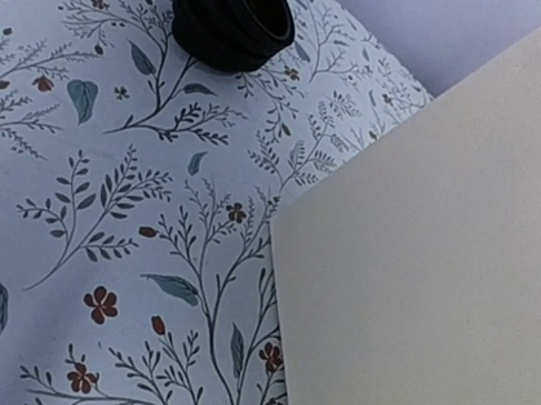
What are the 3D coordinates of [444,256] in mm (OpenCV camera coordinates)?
(69, 21, 164)

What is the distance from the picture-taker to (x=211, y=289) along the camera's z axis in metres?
0.227

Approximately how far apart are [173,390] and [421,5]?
2.052 ft

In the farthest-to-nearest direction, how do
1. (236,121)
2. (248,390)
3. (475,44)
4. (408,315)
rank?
(475,44) > (236,121) > (248,390) > (408,315)

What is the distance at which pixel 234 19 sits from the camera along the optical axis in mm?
275

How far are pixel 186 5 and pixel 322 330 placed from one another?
0.229 meters

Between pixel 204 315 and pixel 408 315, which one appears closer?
pixel 408 315

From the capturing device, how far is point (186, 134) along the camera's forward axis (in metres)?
0.270

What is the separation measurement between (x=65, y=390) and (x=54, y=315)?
0.107 feet

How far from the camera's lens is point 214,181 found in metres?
0.266

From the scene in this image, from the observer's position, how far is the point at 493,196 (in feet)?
0.507

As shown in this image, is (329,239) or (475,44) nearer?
(329,239)

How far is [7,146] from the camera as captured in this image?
19.0 centimetres

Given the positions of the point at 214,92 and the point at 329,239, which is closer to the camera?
the point at 329,239

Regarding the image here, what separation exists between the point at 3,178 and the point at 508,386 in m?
0.225

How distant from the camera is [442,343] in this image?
0.489 feet

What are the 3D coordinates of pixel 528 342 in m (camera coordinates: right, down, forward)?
(0.084, 0.045, 0.121)

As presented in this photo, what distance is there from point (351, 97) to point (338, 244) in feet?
0.862

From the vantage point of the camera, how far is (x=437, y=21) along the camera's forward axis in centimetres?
60.6

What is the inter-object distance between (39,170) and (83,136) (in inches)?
1.37

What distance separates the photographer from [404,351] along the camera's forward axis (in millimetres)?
162

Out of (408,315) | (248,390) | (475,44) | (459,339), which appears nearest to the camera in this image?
(459,339)

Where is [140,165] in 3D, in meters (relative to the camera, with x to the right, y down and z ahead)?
(-0.072, -0.021, 0.237)
